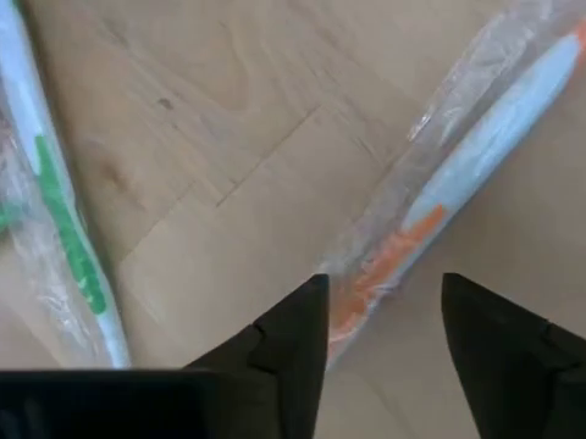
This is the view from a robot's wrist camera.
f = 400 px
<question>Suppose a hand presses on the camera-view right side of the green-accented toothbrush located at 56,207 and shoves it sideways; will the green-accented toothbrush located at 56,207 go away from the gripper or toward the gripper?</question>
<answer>Away from the gripper.</answer>
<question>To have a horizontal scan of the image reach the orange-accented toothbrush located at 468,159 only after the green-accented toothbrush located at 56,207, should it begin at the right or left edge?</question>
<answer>Left.</answer>
